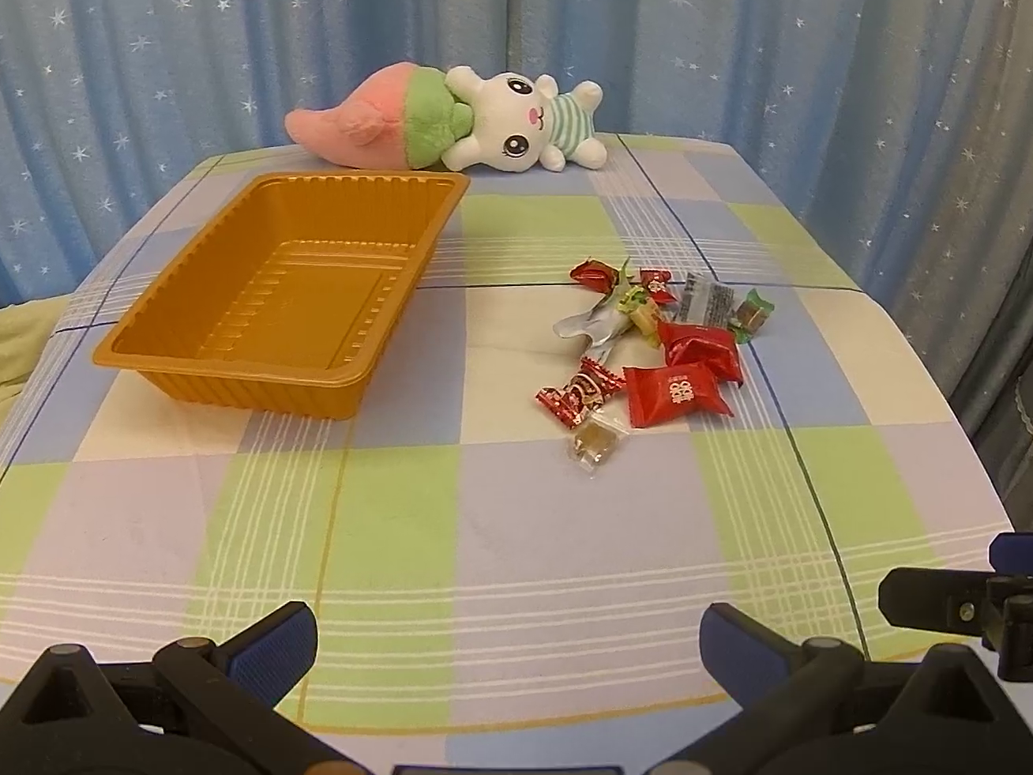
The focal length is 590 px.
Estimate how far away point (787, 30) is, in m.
0.66
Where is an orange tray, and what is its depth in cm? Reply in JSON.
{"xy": [279, 308], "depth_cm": 44.7}
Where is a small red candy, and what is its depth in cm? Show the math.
Pixel: (662, 393)
Edge pixels: (675, 365), (681, 415)
Size in the image = sqrt((681 - 675)^2 + (415 - 365)^2) = 50 px
Actual size ≈ 3.2 cm
Depth = focal length * actual size / size in the image = 590 * 3.2 / 50 = 37.8 cm
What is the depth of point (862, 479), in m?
0.34
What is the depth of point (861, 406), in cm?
38.0
